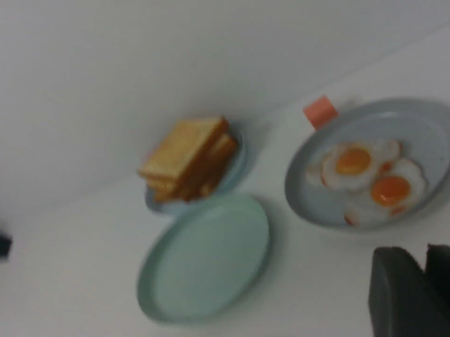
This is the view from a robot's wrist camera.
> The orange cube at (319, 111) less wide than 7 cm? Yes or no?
yes
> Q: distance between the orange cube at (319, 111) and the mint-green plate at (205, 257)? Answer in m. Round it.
around 0.23 m
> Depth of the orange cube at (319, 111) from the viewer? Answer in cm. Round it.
around 53 cm
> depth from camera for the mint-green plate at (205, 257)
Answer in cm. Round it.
around 52 cm
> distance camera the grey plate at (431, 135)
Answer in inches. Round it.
around 18 in
